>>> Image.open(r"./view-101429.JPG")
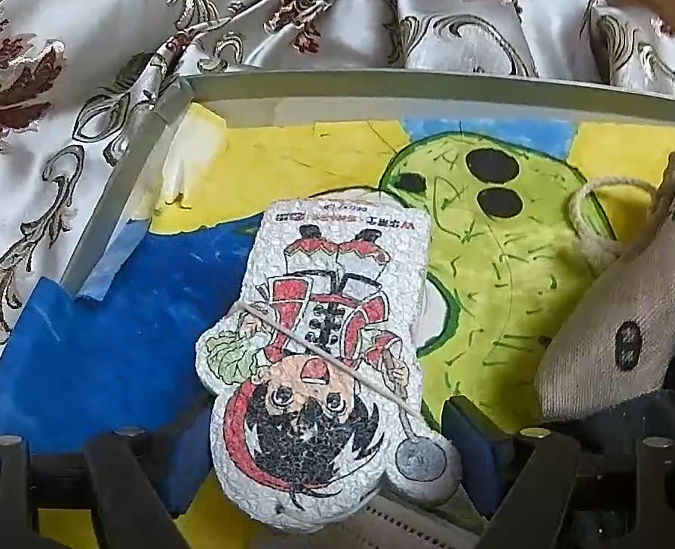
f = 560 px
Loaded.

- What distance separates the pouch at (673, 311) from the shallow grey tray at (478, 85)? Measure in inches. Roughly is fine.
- 6 inches
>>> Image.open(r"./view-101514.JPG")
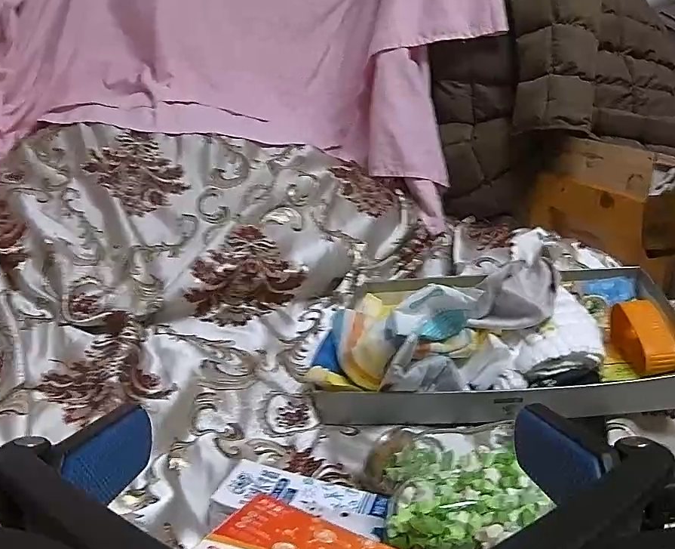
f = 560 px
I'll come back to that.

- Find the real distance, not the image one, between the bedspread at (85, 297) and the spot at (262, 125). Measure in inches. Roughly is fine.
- 20 inches
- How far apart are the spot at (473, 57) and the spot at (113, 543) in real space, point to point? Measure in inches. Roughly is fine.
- 40 inches
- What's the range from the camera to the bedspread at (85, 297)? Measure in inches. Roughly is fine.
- 23 inches
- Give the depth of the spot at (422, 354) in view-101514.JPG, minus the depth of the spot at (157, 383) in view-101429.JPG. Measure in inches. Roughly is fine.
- 12 inches
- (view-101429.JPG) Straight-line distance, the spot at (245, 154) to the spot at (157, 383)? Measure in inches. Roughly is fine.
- 5 inches
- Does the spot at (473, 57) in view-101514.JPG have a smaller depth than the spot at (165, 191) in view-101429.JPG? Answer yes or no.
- no
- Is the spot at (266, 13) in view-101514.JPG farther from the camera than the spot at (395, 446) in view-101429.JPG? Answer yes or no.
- yes
